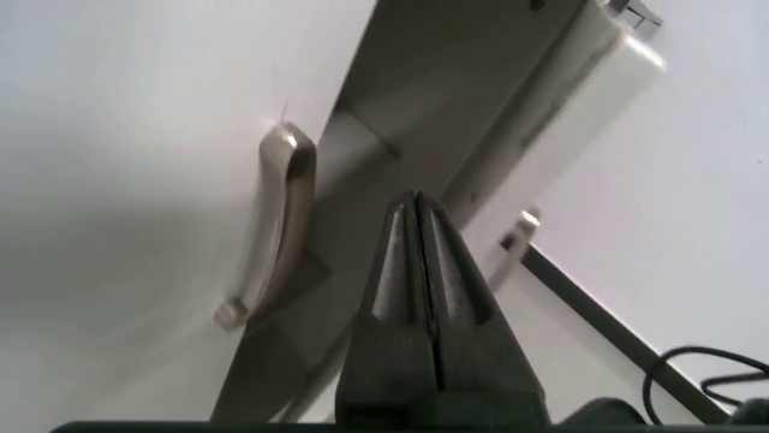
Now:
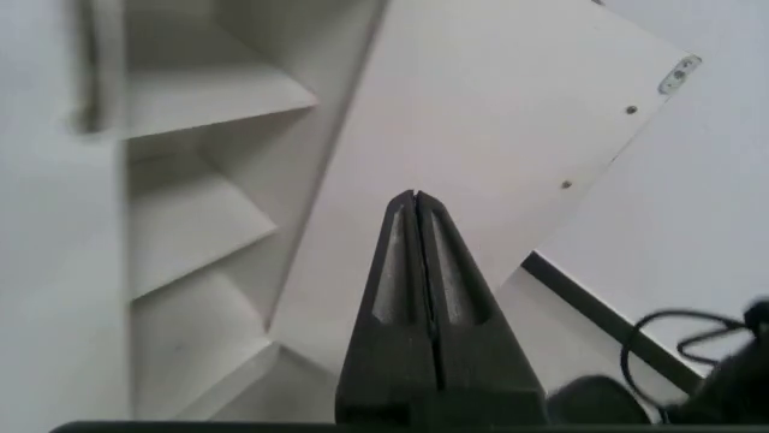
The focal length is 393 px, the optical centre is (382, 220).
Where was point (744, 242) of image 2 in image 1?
out of view
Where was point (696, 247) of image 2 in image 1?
[754, 281]
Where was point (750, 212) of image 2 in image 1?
out of view
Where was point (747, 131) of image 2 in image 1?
out of view
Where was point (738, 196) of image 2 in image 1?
out of view
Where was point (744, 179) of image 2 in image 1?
out of view
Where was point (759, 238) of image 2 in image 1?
out of view
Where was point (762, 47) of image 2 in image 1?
out of view
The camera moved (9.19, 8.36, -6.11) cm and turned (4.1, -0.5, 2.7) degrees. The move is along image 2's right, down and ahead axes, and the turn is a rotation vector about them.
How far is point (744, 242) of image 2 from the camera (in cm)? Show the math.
In image 1: out of view, so can't triangulate
Depth ≈ 76.4 cm
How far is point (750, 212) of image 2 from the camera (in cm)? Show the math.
In image 1: out of view, so can't triangulate
Depth ≈ 74.2 cm
